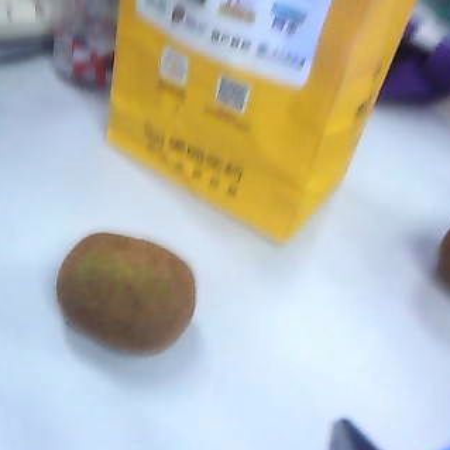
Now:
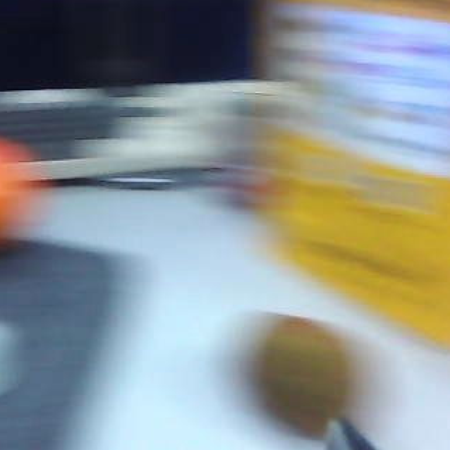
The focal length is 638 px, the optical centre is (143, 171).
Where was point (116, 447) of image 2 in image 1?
out of view
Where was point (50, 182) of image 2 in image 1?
out of view
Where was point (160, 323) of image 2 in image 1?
out of view
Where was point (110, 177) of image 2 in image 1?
out of view
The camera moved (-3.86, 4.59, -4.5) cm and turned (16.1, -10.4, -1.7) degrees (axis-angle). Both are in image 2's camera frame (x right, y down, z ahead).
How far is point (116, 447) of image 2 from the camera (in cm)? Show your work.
Same point in image 1: out of view, so can't triangulate
Estimated depth ≈ 31.5 cm
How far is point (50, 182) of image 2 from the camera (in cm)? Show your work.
Same point in image 1: out of view, so can't triangulate
Estimated depth ≈ 58.7 cm
